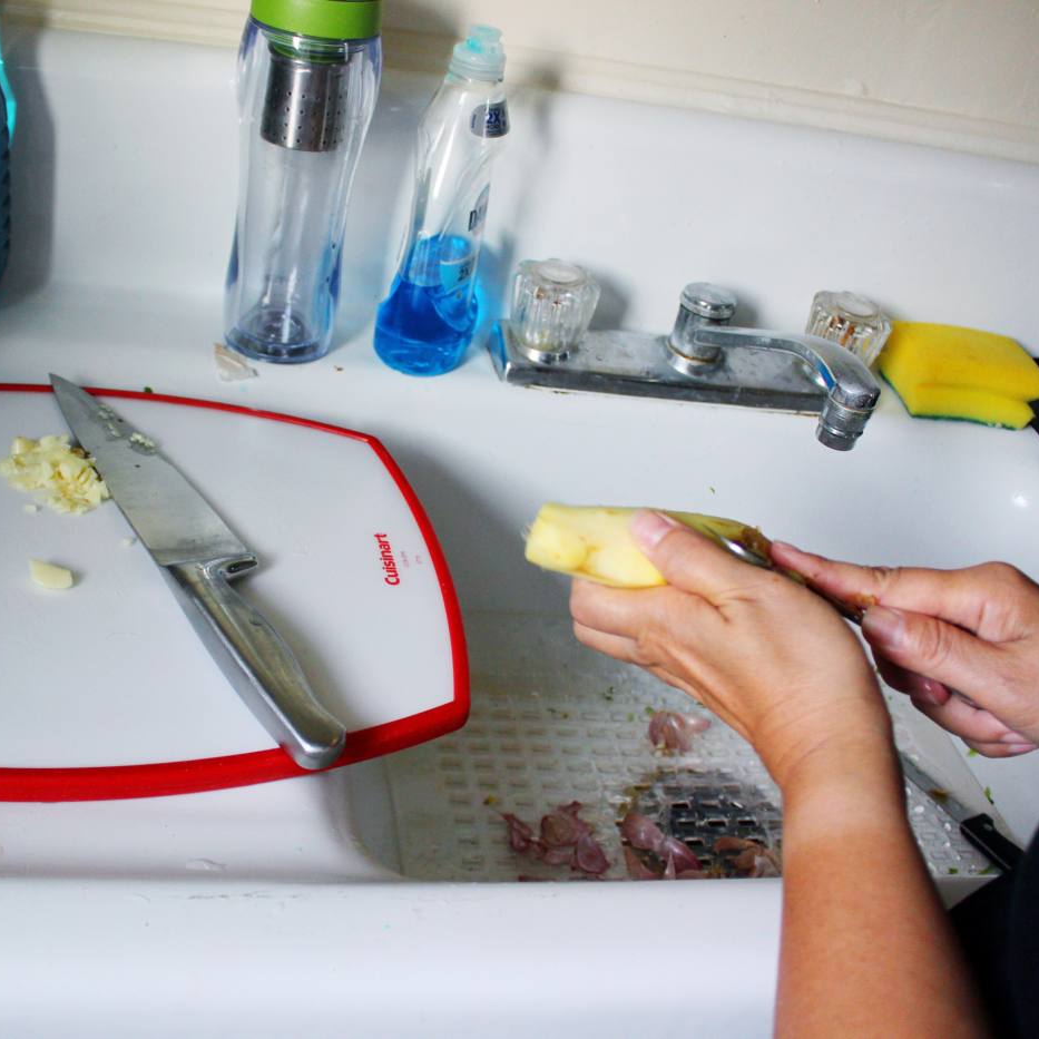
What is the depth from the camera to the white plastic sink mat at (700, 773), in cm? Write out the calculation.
Edges: (386, 784), (935, 781)
Real span across the line of sight ≈ 34.7 cm
Apparent span = sqrt((935 - 386)^2 + (784 - 781)^2) = 549 px
Focal length ≈ 1200 px
Distance from the camera = focal length * real span / apparent span = 1200 * 34.7 / 549 = 75.8 cm
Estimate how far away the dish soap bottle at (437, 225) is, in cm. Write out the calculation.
Edges: (495, 28), (413, 376)
Real span across the line of sight ≈ 22.7 cm
Apparent span = sqrt((495 - 413)^2 + (376 - 28)^2) = 358 px
Distance from the camera = focal length * real span / apparent span = 1200 * 22.7 / 358 = 76.1 cm
